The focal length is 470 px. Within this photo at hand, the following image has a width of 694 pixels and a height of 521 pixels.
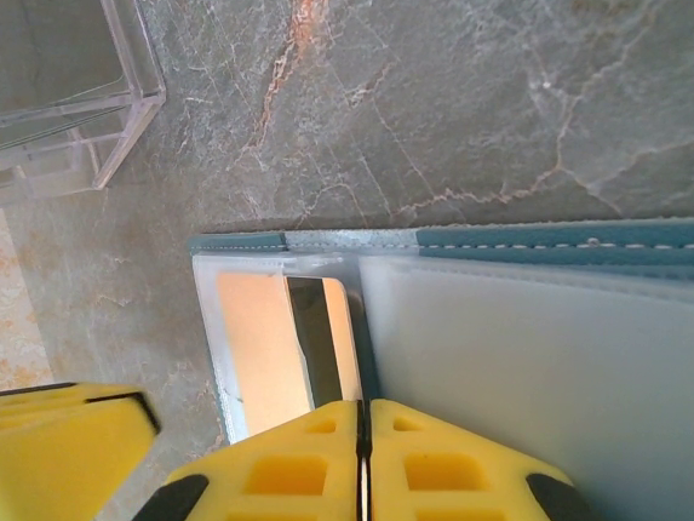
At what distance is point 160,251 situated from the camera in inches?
7.32

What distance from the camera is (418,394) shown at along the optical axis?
92mm

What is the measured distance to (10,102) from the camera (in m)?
0.134

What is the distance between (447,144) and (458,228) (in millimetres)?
14

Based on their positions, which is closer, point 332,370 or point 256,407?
point 332,370

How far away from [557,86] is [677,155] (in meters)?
0.017

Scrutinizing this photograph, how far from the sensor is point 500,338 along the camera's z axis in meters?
0.075

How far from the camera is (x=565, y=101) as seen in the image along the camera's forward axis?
0.061 meters

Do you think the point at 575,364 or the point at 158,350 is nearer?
the point at 575,364

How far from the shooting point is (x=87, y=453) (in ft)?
0.401

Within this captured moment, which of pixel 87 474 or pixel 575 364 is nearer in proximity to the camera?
pixel 575 364

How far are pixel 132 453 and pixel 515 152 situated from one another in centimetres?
12.4

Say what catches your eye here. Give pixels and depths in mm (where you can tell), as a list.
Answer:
- clear acrylic box (46, 67)
- brown card (264, 345): 131 mm
- white page (555, 370): 69 mm

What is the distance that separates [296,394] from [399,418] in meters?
0.048

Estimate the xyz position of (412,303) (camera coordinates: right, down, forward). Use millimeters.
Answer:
(12, 8, 88)

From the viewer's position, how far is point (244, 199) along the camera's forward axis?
129 millimetres

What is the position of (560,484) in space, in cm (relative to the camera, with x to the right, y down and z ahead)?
(2.8, 2.9, 6.1)

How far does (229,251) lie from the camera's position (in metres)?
0.140
